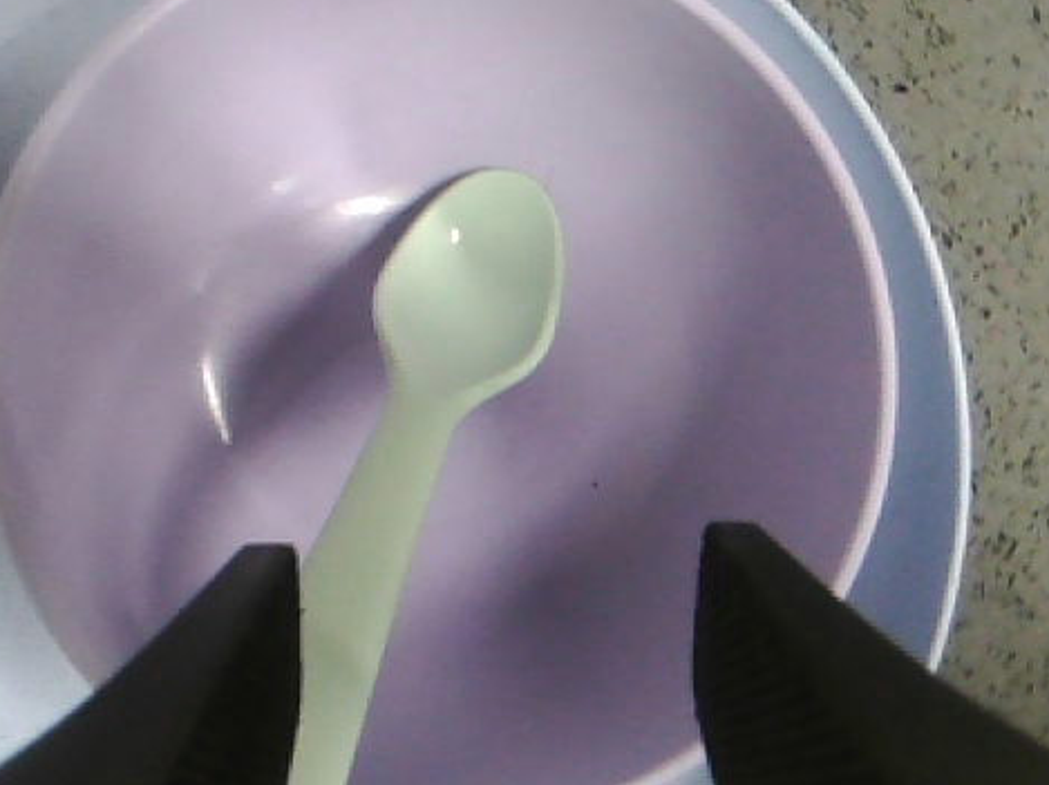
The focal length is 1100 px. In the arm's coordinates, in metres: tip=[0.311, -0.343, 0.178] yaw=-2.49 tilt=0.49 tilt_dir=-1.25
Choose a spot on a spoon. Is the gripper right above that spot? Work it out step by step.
Spoon: at (470, 280)
Going straight down, the gripper lands at: (435, 553)
Offset right in the image ~ 0.010 m
Offset up in the image ~ 0.045 m
Image right, in the arm's axes = (cos(yaw), sin(yaw)) = (cos(-2.49), sin(-2.49)) = (-0.795, -0.606)
Image up, in the arm's axes = (-sin(yaw), cos(yaw)) = (0.606, -0.795)
Move = offset right * image right + offset up * image up = 0.010 * (-0.795, -0.606) + 0.045 * (0.606, -0.795) = (0.019, -0.042) m
New position = tip + move = (0.311, -0.343) + (0.019, -0.042) = (0.330, -0.385) m
Length of the move = sqrt(0.019**2 + (-0.042)**2) = 0.046 m
Lined up (within 0.02 m)? 0.046 >= 0.02, so no
